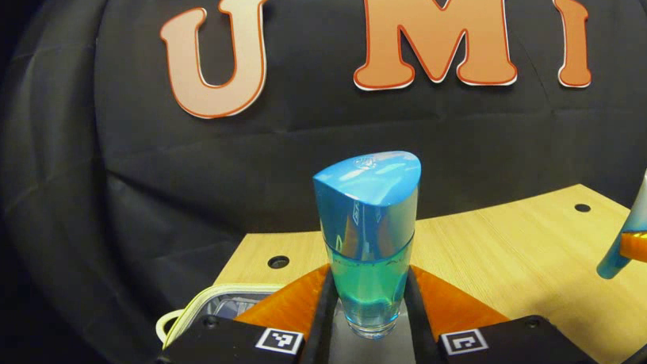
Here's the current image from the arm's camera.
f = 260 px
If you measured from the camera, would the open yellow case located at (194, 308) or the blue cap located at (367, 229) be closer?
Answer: The blue cap
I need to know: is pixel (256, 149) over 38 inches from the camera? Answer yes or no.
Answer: No
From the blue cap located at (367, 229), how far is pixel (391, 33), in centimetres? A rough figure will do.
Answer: Roughly 49 centimetres
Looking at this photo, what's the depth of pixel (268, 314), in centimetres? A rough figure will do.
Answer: Roughly 9 centimetres
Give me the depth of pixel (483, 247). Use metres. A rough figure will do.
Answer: Roughly 0.49 metres
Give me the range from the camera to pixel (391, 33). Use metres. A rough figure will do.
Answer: Roughly 0.40 metres
